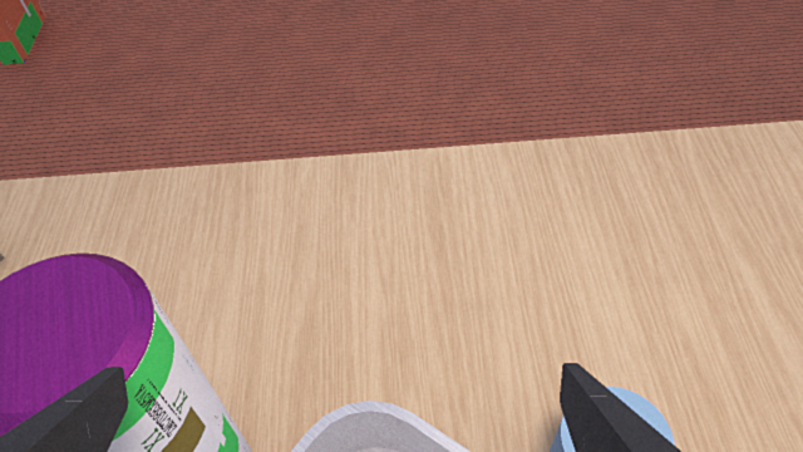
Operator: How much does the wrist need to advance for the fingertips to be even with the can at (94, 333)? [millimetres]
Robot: 11
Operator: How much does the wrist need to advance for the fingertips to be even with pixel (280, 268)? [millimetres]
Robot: 177
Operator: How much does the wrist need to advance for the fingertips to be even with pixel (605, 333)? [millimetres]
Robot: 135
